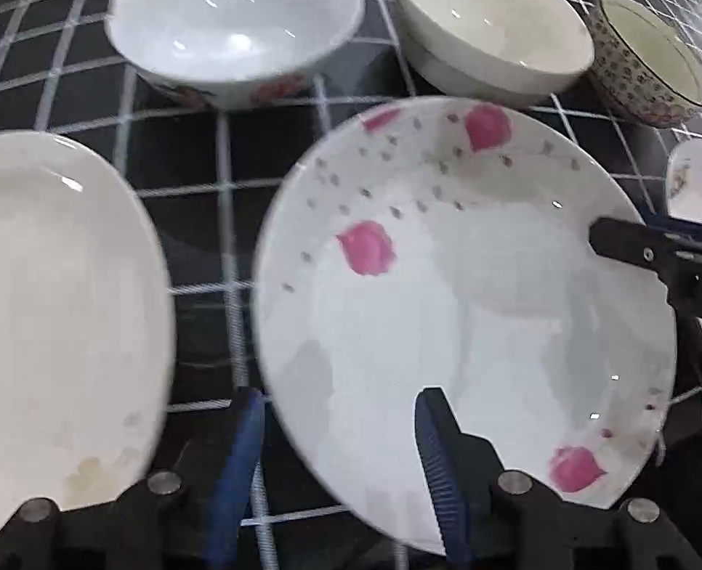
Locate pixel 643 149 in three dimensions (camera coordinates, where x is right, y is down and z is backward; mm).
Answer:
(207, -95, -255)

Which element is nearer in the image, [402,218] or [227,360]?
[227,360]

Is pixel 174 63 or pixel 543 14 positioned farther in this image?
pixel 543 14

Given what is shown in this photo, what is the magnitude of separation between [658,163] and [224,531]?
0.33m

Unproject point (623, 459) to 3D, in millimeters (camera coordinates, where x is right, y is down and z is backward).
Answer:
(116, 74, -153)

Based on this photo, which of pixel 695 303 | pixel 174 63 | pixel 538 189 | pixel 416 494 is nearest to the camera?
pixel 695 303

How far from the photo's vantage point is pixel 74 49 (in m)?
0.20

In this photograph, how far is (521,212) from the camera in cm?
20.3

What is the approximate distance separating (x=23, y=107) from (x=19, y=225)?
8.8 centimetres

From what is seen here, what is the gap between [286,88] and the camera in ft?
0.54

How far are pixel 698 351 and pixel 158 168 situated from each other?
1.039 ft

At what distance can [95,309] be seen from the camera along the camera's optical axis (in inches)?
6.07

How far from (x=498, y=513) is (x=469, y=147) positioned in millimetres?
167

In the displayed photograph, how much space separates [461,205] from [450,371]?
0.250 ft

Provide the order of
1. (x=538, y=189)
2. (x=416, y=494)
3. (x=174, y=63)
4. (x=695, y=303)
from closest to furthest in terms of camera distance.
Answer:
(x=695, y=303) → (x=416, y=494) → (x=174, y=63) → (x=538, y=189)

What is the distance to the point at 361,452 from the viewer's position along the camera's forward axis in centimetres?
14.8

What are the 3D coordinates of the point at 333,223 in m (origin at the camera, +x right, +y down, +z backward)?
(-0.007, -0.025, -0.177)

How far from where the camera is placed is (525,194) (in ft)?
0.67

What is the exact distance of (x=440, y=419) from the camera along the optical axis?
3.88 inches

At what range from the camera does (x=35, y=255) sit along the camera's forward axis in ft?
0.51

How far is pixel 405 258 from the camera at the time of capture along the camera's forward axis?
187mm

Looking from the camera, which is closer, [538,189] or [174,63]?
[174,63]

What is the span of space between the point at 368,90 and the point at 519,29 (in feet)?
0.36
